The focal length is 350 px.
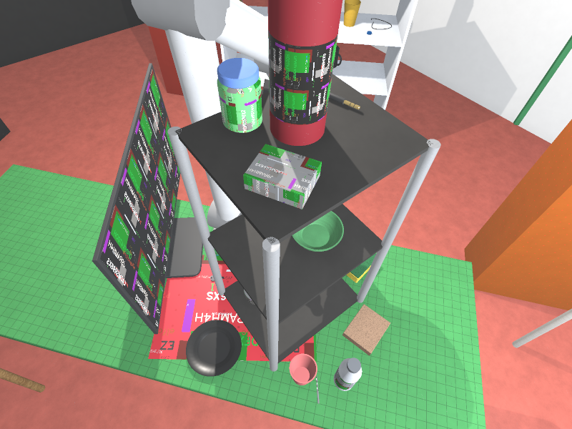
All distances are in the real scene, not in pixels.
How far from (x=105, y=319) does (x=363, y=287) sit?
2.366 feet

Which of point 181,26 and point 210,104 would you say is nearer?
point 181,26

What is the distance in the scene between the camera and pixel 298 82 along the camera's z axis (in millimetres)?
450

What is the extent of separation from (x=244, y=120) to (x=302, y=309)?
0.635 metres

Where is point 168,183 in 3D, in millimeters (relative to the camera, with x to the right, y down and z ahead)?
(-352, -93, 1045)

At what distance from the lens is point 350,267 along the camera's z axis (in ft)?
2.447

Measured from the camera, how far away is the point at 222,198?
0.928 metres

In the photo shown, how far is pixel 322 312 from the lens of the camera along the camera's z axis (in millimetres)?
991

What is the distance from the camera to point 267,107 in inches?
23.28

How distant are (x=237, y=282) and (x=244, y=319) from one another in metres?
0.115

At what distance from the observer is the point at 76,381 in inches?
57.63

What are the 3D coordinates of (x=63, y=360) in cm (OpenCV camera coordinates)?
(-96.0, 63.2, 151.1)

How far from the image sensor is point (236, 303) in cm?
100.2

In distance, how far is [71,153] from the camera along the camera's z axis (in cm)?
226.9

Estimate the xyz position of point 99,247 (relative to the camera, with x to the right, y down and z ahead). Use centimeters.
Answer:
(-31.7, 5.7, 59.5)

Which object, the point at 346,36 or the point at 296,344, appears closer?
the point at 296,344

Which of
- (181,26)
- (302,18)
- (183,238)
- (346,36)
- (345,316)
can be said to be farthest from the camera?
(346,36)

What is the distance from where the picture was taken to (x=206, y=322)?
37.91 inches

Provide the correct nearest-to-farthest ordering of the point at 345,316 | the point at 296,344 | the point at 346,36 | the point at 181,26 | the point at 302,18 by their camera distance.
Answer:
the point at 302,18 → the point at 181,26 → the point at 296,344 → the point at 345,316 → the point at 346,36

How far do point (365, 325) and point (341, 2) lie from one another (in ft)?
2.616

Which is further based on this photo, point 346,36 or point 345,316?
point 346,36

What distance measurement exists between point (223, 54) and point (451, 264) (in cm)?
142.1

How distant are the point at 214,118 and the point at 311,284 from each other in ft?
1.237
